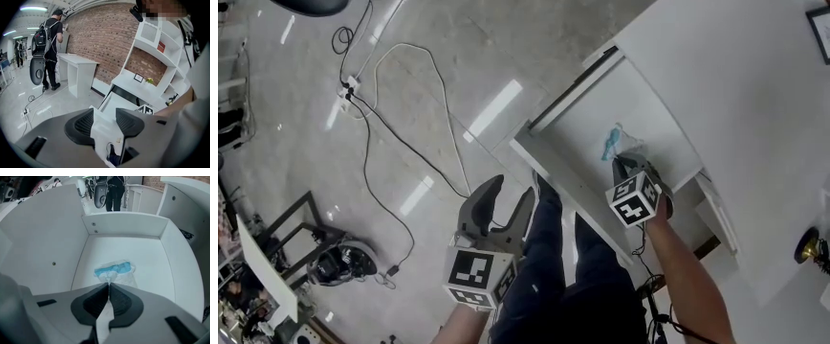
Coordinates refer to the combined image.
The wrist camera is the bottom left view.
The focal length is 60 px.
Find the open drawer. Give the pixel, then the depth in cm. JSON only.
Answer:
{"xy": [124, 227], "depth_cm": 17.4}

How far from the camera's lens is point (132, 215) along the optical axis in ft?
0.43

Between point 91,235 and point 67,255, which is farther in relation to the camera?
point 91,235

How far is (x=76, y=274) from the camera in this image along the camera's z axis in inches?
6.70

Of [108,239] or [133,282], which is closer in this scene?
[133,282]

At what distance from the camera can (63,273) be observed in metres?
0.13

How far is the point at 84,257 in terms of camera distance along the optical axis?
18.8 centimetres

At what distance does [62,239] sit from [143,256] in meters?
0.22

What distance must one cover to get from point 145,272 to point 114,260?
9.3cm

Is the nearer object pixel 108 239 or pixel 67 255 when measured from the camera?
pixel 67 255

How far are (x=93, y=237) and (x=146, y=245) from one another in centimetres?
19.4

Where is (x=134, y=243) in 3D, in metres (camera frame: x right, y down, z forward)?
(0.099, -0.055, 0.180)

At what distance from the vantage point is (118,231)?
7.58 inches

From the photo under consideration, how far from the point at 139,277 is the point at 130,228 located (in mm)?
158

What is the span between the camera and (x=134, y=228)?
0.17 m

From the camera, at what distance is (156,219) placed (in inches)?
4.79

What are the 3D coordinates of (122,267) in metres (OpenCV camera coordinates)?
(0.047, 0.020, 0.154)

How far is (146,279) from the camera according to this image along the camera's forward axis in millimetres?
134
